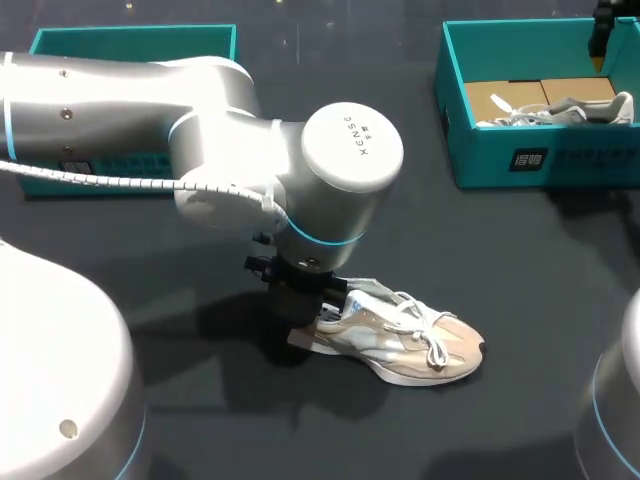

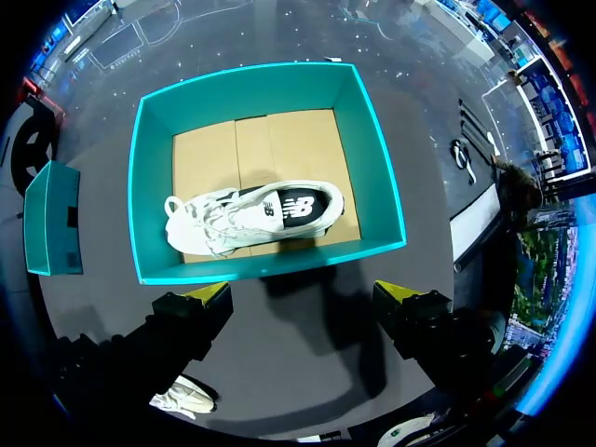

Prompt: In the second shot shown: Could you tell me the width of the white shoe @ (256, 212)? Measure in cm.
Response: 7.6

